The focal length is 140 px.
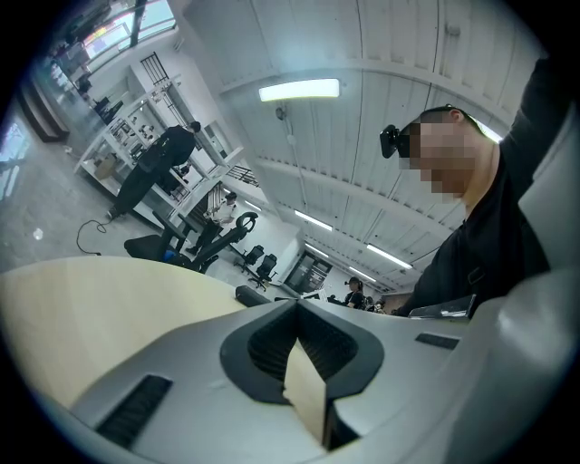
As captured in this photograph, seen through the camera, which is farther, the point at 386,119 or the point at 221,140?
the point at 221,140

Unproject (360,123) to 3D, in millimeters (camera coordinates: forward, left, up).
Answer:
(1379, -880, 1354)

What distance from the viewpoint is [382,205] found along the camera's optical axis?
6.700ft

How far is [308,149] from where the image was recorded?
89.95 inches

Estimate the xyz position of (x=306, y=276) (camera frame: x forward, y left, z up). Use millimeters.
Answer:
(5429, -637, -1951)

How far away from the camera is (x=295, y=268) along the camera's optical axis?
221.08 inches

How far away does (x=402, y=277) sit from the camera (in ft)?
12.446

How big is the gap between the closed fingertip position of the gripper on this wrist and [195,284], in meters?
0.386

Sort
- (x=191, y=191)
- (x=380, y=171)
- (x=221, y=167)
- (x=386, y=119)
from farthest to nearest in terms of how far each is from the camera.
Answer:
(x=221, y=167) > (x=191, y=191) > (x=380, y=171) > (x=386, y=119)

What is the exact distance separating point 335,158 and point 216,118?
784.6cm

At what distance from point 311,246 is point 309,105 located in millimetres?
4754

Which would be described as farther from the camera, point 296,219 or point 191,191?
point 296,219

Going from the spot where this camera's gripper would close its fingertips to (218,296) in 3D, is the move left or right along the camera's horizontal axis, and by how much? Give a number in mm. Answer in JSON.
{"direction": "left", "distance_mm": 235}

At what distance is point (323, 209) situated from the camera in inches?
146.51

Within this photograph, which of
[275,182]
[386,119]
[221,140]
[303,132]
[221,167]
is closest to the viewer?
[386,119]

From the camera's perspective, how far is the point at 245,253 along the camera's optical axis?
5117 millimetres

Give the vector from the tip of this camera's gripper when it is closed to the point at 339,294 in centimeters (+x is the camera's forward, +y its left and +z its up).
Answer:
(492.3, -192.4, -254.6)

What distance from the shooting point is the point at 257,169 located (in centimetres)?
367.1

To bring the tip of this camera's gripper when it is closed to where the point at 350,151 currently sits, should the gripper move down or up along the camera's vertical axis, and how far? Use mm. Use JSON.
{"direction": "up", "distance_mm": 1240}

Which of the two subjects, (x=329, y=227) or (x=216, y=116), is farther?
(x=216, y=116)

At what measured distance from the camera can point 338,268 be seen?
5486 millimetres

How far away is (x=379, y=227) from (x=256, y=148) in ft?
11.441

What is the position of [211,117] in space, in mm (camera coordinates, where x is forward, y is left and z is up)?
(5846, 4550, 6427)

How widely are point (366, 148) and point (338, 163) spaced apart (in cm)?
59.0

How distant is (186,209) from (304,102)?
2.946m

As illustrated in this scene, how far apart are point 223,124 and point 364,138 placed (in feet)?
25.811

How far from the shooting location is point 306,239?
5735 mm
